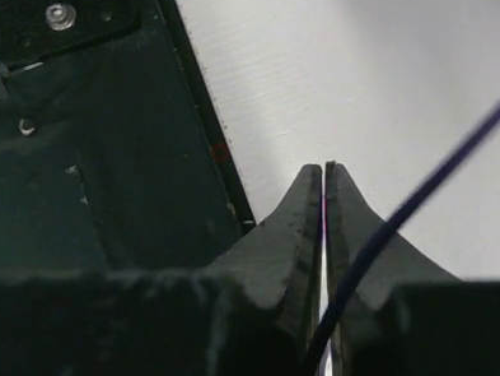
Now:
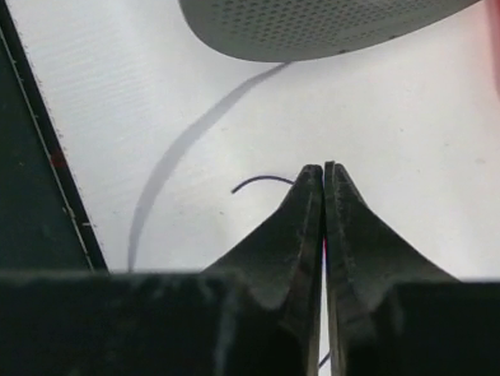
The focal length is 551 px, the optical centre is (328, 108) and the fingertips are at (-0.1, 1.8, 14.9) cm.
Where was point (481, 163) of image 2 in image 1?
out of view
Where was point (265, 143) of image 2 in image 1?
[437, 137]
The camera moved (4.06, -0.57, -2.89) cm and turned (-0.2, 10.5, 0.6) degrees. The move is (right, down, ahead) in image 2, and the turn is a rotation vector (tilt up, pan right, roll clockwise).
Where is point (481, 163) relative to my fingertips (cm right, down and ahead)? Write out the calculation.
Same point in image 1: out of view, so can't triangulate
Depth ≈ 35.7 cm
Right of the camera = (x − centre x) × depth / focal length = (481 − 328) × 35.7 / 551 = 9.9 cm
Down from the camera = (y − centre y) × depth / focal length = (163 − 108) × 35.7 / 551 = 3.6 cm
From the fingertips = (right, down, depth) − fingertips = (9.9, 3.6, 35.7) − (-0.1, 1.8, 14.9) = (10.0, 1.8, 20.8) cm
Between the fingers? no
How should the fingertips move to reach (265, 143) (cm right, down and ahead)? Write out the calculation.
Same point in image 1: (437, 137)
Lens distortion: small
Without the rotation = (437, 137) rotated by (0.2, -10.5, -0.6) degrees = (335, 134)
Shift in x = 335 − 265 = 70 px
Pixels from centre = 335 − 328 = 7 px
Depth = (focal length × move right − pixels from centre × move ahead) / shift = (551 × 4.06 − 7 × (-2.89)) / 70 = (2237.06 − (-20.23)) / 70 = 2257.29 / 70 = 32.2 cm
Right of the camera = (x − centre x) × depth / focal length = (265 − 328) × 32.2 / 551 = -3.7 cm
Down from the camera = (y − centre y) × depth / focal length = (143 − 108) × 32.2 / 551 = 2.0 cm
From the fingertips = (right, down, depth) − fingertips = (-3.7, 2.0, 32.2) − (-0.1, 1.8, 14.9) = (-3.6, 0.2, 17.3) cm
Between the fingers? no
